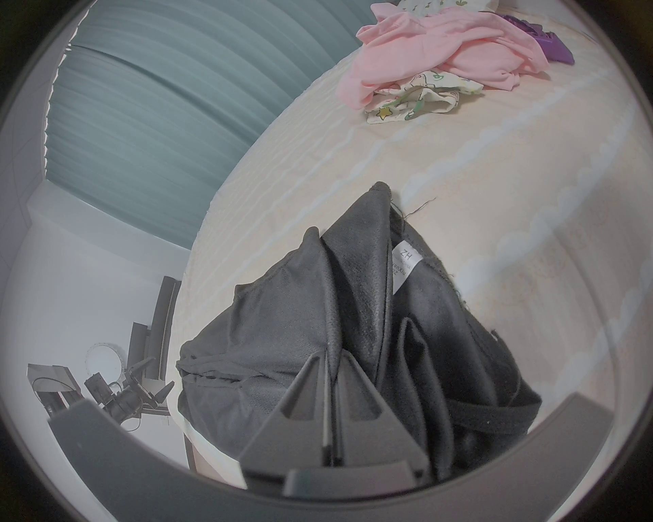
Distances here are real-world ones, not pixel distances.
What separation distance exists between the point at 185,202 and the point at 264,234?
196.1 cm

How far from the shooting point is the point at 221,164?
1288mm

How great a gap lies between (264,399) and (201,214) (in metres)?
2.157

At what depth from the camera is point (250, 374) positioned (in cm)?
15.2

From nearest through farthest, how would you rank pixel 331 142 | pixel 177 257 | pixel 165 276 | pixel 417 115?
pixel 417 115 < pixel 331 142 < pixel 165 276 < pixel 177 257

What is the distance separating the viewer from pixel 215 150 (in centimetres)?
116.6

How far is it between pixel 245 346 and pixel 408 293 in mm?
163

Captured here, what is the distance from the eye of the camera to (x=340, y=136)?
22.9cm

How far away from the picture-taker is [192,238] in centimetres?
193.5

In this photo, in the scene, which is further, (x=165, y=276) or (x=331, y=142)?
(x=165, y=276)

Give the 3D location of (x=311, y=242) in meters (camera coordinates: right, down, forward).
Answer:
(-0.013, -0.016, 0.152)

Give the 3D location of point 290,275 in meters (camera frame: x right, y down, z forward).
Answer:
(-0.033, 0.014, 0.163)

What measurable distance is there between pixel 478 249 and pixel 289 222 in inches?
8.03

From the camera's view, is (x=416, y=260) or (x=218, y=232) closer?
(x=416, y=260)

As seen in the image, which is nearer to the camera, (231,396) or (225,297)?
(231,396)

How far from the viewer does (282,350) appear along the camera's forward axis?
0.413 ft

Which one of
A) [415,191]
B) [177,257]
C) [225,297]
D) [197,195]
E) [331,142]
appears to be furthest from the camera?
[177,257]

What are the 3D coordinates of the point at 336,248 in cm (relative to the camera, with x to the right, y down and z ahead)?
(0.8, -1.0, 13.6)

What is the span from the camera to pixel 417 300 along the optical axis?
0.092 m

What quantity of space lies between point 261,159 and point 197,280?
1.520 ft

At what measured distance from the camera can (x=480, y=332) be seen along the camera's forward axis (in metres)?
0.068

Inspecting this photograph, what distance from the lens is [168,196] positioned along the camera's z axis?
138.5 cm

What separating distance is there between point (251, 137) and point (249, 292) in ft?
4.875
